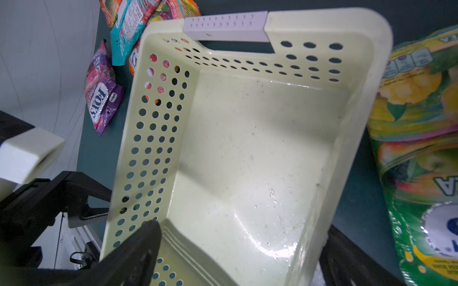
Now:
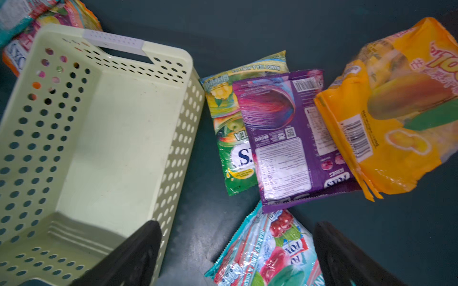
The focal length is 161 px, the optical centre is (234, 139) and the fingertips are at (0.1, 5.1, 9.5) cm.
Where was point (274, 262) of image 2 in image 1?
out of view
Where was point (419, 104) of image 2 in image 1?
out of view
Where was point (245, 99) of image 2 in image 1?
out of view
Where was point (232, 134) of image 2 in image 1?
[430, 179]
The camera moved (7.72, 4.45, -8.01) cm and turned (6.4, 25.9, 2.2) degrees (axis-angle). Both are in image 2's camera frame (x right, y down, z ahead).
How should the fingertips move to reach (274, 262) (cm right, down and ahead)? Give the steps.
In image 1: out of view, so can't triangulate
Depth ≈ 20.4 cm
Right of the camera ≈ 5.1 cm
Down from the camera ≈ 14.6 cm
From the fingertips = (right, down, depth) - fingertips = (5.1, 14.6, 20.4) - (0.1, 5.1, 9.5) = (5.0, 9.5, 10.9) cm
Is that point where the fingertips would close? no
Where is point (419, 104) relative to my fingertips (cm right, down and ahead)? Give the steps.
In image 1: out of view, so can't triangulate
Depth ≈ 18.1 cm
Right of the camera ≈ 20.9 cm
Down from the camera ≈ -3.8 cm
From the fingertips = (right, down, depth) - fingertips = (20.9, -3.8, 18.1) - (0.1, 5.1, 9.5) = (20.8, -8.9, 8.6) cm
Is that point where the fingertips would close? no
